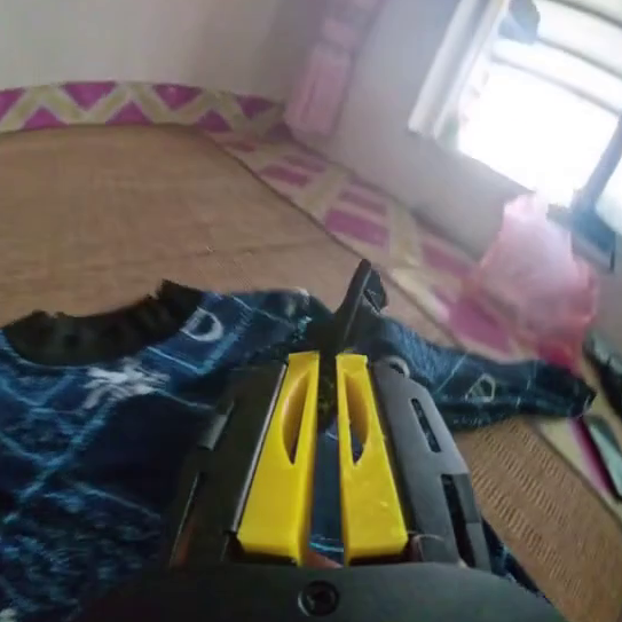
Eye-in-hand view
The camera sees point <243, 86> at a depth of 128 cm.
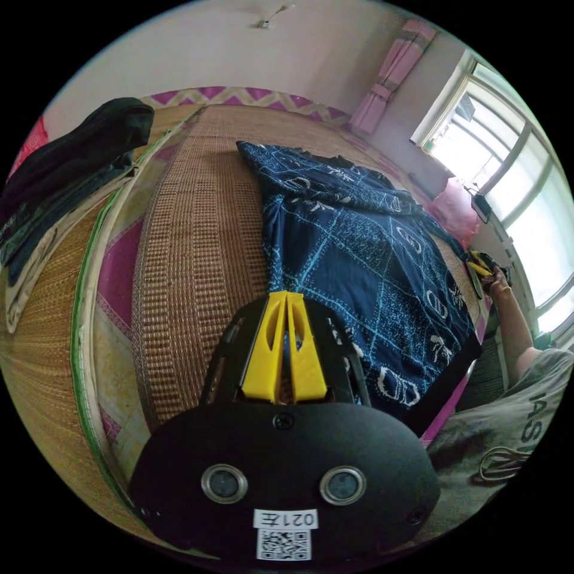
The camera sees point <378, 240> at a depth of 27 cm.
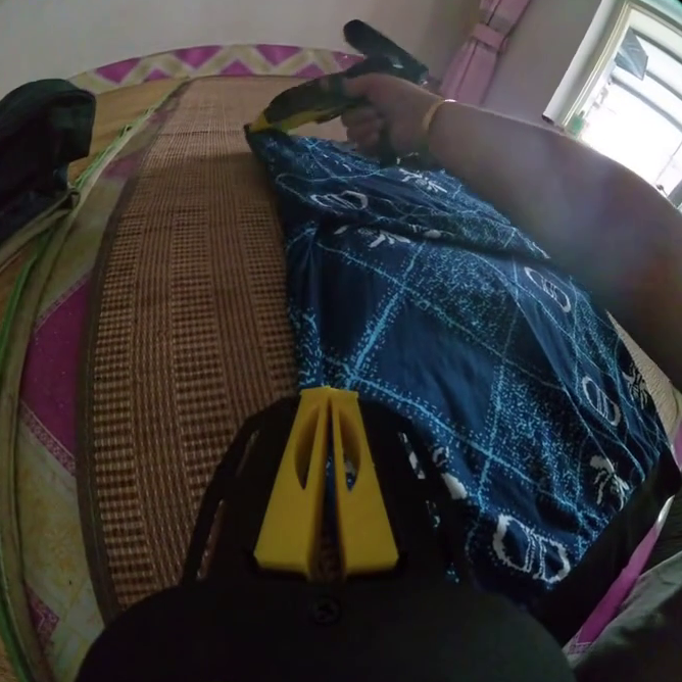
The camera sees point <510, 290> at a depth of 28 cm.
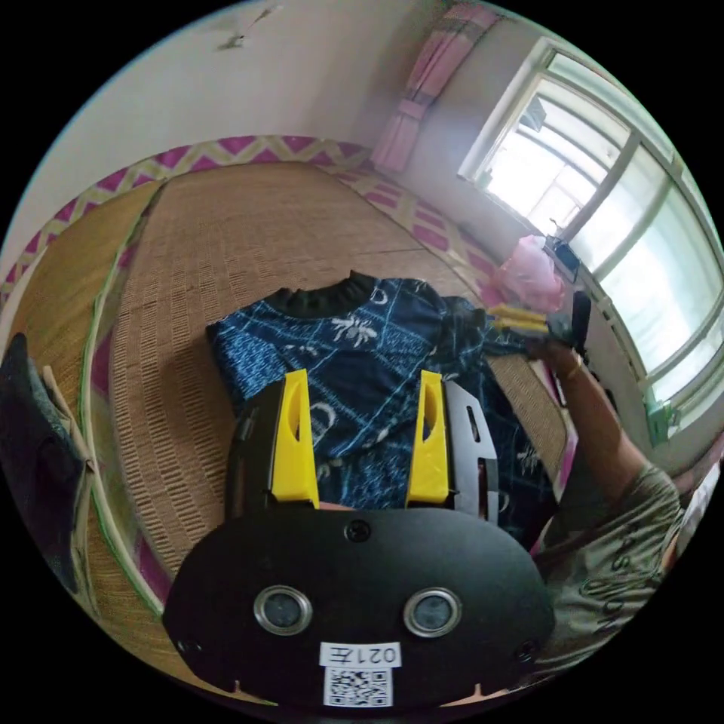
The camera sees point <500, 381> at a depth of 41 cm.
